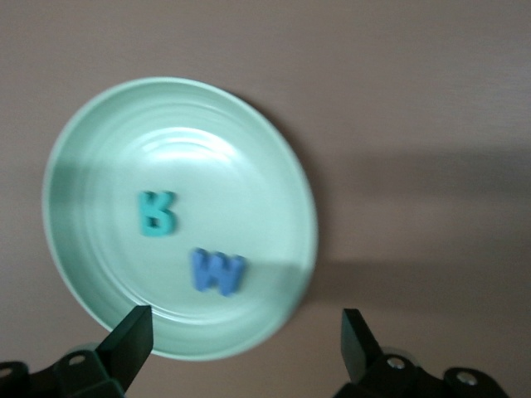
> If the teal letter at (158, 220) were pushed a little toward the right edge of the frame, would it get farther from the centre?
no
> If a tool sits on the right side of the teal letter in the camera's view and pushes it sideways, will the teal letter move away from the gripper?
yes
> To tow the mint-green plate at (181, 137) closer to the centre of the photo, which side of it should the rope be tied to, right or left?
right
